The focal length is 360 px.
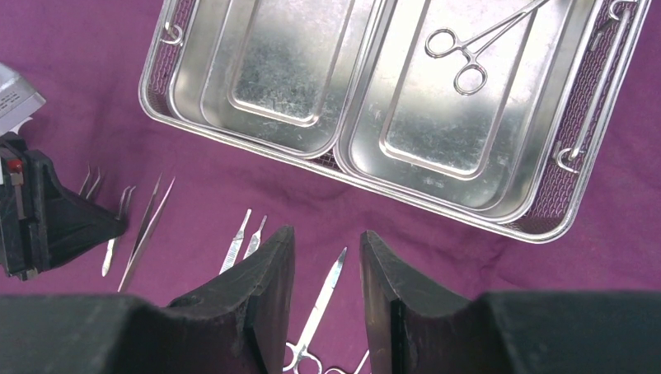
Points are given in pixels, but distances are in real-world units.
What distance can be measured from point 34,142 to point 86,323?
468 mm

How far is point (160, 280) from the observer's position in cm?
35.8

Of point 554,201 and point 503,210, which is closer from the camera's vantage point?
point 554,201

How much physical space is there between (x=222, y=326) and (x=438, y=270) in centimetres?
29.6

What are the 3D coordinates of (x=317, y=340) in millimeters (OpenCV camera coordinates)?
(-12, 145, 332)

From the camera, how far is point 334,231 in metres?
0.334

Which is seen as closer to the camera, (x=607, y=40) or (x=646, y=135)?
(x=607, y=40)

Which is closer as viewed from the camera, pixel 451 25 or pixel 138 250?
pixel 451 25

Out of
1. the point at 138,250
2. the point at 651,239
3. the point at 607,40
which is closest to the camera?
the point at 607,40

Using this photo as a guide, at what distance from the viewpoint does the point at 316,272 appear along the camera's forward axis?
1.099 feet

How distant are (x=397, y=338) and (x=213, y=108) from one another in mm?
334

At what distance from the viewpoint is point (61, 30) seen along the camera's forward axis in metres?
0.386

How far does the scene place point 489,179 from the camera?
31.4 cm

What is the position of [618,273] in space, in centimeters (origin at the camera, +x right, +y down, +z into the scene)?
(24.7, 7.4, 29.8)

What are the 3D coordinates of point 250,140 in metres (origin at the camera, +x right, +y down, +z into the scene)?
(-0.066, -0.038, 0.296)

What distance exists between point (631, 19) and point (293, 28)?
0.869ft

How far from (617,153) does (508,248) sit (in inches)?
4.84

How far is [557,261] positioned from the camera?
305 millimetres

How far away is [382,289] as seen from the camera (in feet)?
0.283

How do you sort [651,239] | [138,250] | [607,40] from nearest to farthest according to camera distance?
[607,40] < [651,239] < [138,250]

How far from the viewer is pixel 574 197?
24.8 cm

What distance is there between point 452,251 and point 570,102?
0.150 m

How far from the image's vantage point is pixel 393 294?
0.259 ft
